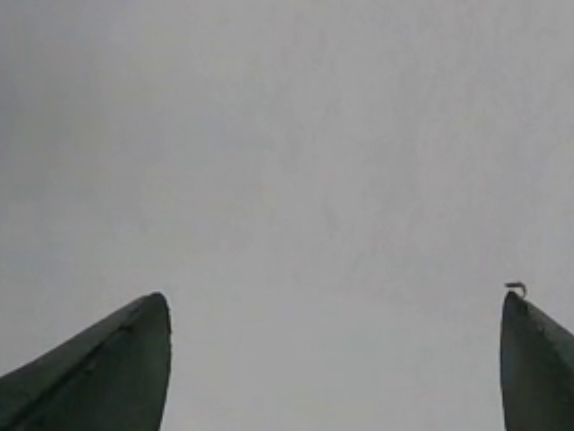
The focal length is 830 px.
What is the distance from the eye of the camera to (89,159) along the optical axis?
0.365 m

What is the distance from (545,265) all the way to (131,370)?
0.563ft

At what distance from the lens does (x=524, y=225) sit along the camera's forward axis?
0.263 m

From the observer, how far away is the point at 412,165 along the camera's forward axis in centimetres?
28.3

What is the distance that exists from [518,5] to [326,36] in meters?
0.071

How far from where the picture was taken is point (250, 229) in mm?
324

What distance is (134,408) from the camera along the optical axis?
12.8 cm

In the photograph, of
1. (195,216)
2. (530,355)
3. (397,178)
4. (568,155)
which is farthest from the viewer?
(195,216)

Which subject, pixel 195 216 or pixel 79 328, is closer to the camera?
pixel 195 216

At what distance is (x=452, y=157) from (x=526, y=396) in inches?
6.44

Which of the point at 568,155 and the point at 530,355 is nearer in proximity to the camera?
the point at 530,355

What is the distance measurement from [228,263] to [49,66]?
12.3 cm

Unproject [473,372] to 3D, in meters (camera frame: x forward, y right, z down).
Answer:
(0.280, 0.064, 0.054)

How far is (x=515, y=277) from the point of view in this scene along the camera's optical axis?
267mm

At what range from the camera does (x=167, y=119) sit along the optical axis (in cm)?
33.9

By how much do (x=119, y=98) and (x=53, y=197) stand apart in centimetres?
6.0

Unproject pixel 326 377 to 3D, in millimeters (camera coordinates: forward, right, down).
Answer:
(313, 15, 61)

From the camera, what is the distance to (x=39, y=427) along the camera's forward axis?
0.092 m

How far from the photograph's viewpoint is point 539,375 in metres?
0.110

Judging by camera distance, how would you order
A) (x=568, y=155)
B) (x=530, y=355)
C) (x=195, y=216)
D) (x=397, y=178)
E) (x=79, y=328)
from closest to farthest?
1. (x=530, y=355)
2. (x=568, y=155)
3. (x=397, y=178)
4. (x=195, y=216)
5. (x=79, y=328)

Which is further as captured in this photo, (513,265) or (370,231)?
(370,231)

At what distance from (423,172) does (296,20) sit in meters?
0.073

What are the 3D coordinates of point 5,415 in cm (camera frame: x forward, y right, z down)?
(9.4, -3.1, 2.2)
